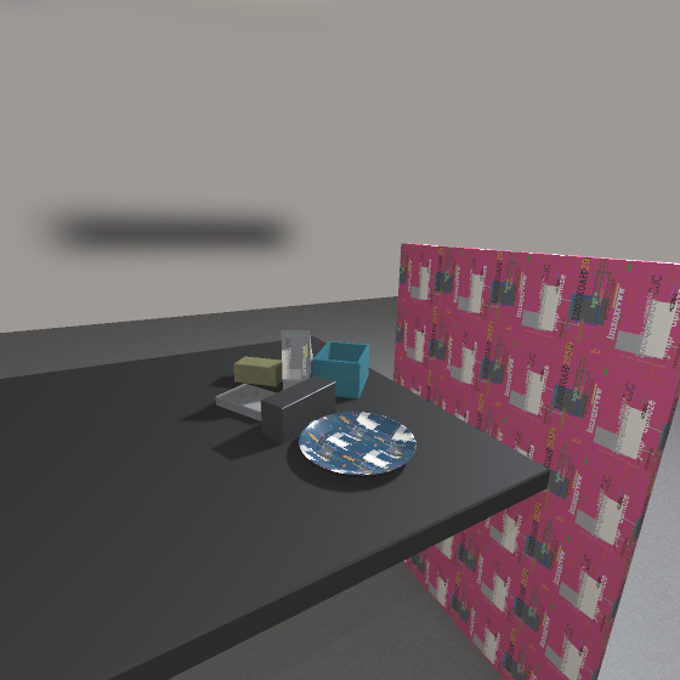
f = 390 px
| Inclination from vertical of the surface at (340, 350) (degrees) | 0 |
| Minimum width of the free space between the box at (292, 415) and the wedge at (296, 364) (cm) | 2.5 |
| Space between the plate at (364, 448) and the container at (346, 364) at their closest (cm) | 7.7 |
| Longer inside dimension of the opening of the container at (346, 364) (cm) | 10.2 |
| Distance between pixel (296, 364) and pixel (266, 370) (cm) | 8.9 |
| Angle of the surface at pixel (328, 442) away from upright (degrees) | 90 |
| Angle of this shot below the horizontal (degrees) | 17 |
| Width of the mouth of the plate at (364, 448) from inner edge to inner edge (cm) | 15.0 |
